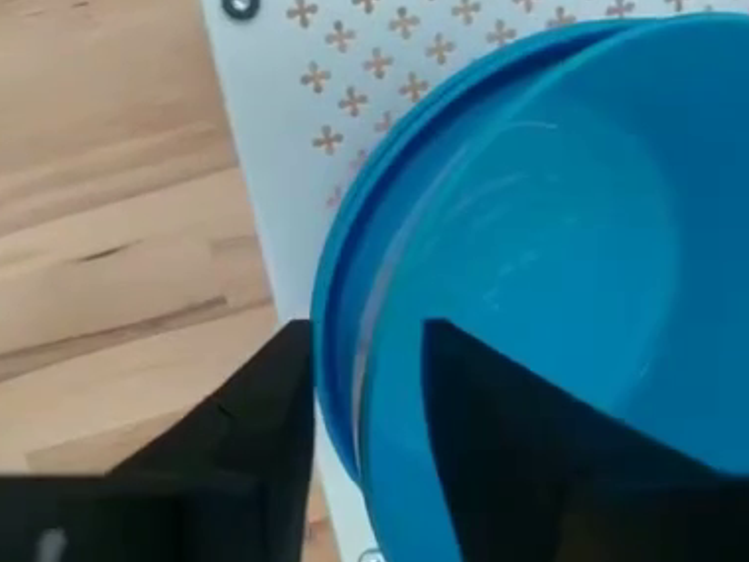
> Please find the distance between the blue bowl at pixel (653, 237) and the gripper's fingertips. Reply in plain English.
Right now, the blue bowl at pixel (653, 237) is 10.1 centimeters from the gripper tips.
